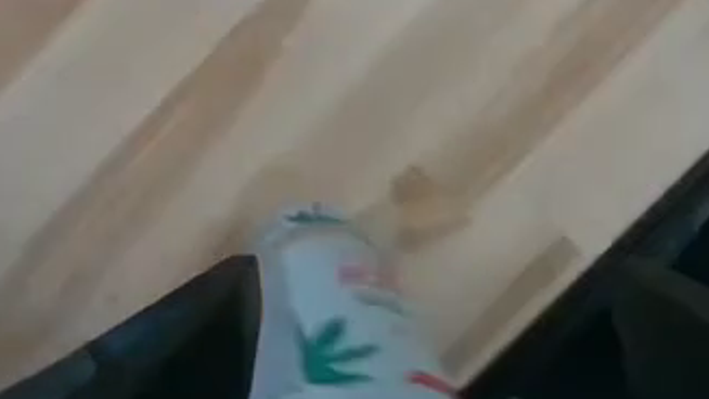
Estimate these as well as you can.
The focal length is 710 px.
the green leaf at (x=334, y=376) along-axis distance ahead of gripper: 4.0 centimetres.
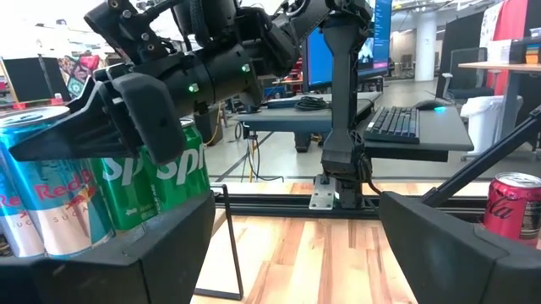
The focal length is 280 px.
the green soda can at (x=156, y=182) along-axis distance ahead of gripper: 15.8 centimetres.
